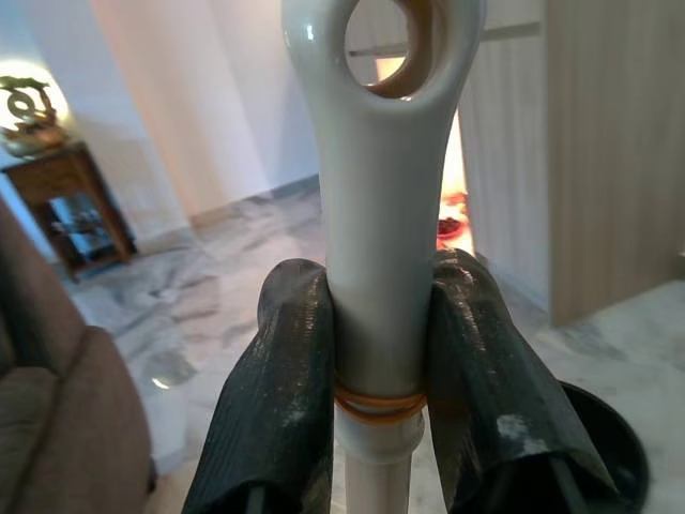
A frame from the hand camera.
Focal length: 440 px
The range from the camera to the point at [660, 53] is 93.9 cm.
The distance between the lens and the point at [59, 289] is 91.3 cm.
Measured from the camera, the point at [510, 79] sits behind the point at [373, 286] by 100.7 cm.
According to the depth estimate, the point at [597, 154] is 102.2 cm from the camera.
